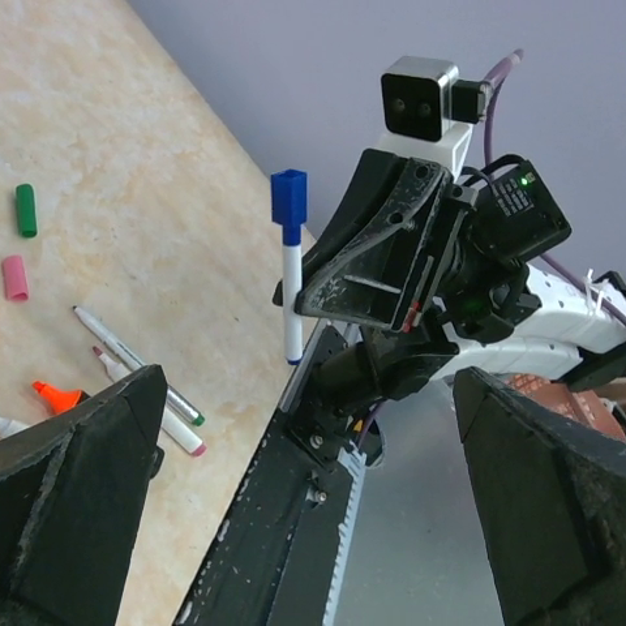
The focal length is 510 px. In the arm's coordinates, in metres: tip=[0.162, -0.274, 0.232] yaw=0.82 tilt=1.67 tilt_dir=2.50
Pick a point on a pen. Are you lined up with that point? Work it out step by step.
Pen: at (180, 404)
Going straight down, the gripper lands at: (0, 581)
Gap right in the picture ≈ 0.070 m
Gap up in the picture ≈ 0.149 m
Picture right, in the arm's axes = (cos(yaw), sin(yaw)) = (cos(0.82), sin(0.82)) = (0.682, 0.731)
Picture up, in the arm's axes = (-sin(yaw), cos(yaw)) = (-0.731, 0.682)
Move = gap right · picture right + gap up · picture up = 0.070 · (0.682, 0.731) + 0.149 · (-0.731, 0.682) = (-0.061, 0.153) m
New position = tip + move = (0.162, -0.274) + (-0.061, 0.153) = (0.101, -0.121) m
Length of the move = √((-0.061)² + 0.153²) = 0.165 m
Lined up (within 0.02 m)? 0.165 ≥ 0.02, so no
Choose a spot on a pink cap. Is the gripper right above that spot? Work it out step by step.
Pink cap: at (12, 264)
Going straight down, the gripper lands at: (0, 581)
Gap right in the picture ≈ -0.082 m (measured in the arm's xy plane; from this camera angle, the point appears right of the landing spot)
Gap up in the picture ≈ 0.175 m
Picture right, in the arm's axes = (cos(yaw), sin(yaw)) = (cos(0.82), sin(0.82)) = (0.682, 0.731)
Picture up, in the arm's axes = (-sin(yaw), cos(yaw)) = (-0.731, 0.682)
Move = gap right · picture right + gap up · picture up = -0.082 · (0.682, 0.731) + 0.175 · (-0.731, 0.682) = (-0.184, 0.059) m
New position = tip + move = (0.162, -0.274) + (-0.184, 0.059) = (-0.022, -0.215) m
Length of the move = √((-0.184)² + 0.059²) = 0.193 m
Lined up (within 0.02 m)? 0.193 ≥ 0.02, so no
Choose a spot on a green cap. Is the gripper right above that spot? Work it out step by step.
Green cap: at (28, 221)
Going straight down, the gripper lands at: (0, 581)
Gap right in the picture ≈ -0.091 m (measured in the arm's xy plane; from this camera angle, the point appears right of the landing spot)
Gap up in the picture ≈ 0.215 m
Picture right, in the arm's axes = (cos(yaw), sin(yaw)) = (cos(0.82), sin(0.82)) = (0.682, 0.731)
Picture up, in the arm's axes = (-sin(yaw), cos(yaw)) = (-0.731, 0.682)
Move = gap right · picture right + gap up · picture up = -0.091 · (0.682, 0.731) + 0.215 · (-0.731, 0.682) = (-0.219, 0.080) m
New position = tip + move = (0.162, -0.274) + (-0.219, 0.080) = (-0.057, -0.194) m
Length of the move = √((-0.219)² + 0.080²) = 0.233 m
Lined up (within 0.02 m)? 0.233 ≥ 0.02, so no
